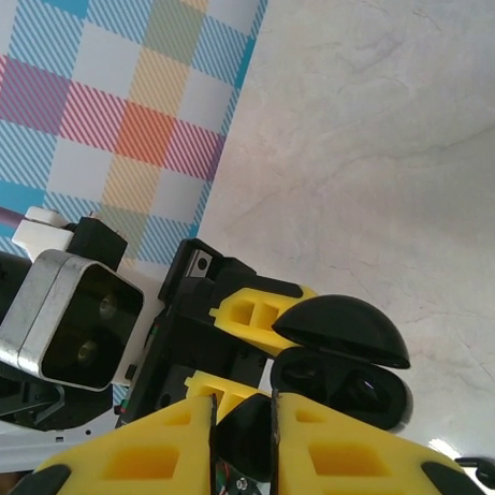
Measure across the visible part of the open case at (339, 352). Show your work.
Real size ≈ 4.3 cm
Edges: (272, 328), (393, 372)
Apparent size = √((393 − 272)² + (372 − 328)²) = 129 px
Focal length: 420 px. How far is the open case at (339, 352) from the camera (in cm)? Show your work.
Distance from the camera = focal length × real size ÷ apparent size = 420 × 4.3 ÷ 129 = 14.0 cm
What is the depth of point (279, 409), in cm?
8.1
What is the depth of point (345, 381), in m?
0.14
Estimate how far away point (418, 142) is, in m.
0.38
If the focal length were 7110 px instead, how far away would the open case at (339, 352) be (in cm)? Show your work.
Distance from the camera = focal length × real size ÷ apparent size = 7110 × 4.3 ÷ 129 = 237.0 cm
